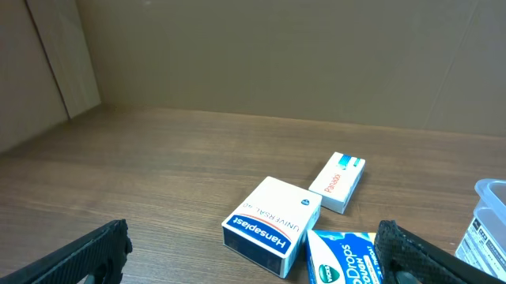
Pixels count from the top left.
Input: Report the horizontal and vertical correction that brings the gripper in line with the container at [482, 247]. Use a full sentence.
Output: The gripper is lined up with the container at [482, 247] once it moves 20.7cm to the right and 11.3cm down.
Input: What distance along the pointing axis separates the jaws from the container at [482, 247]? Use a full sentence.
Output: The along-axis distance from the fingertips to the container at [482, 247] works out to 9.4cm.
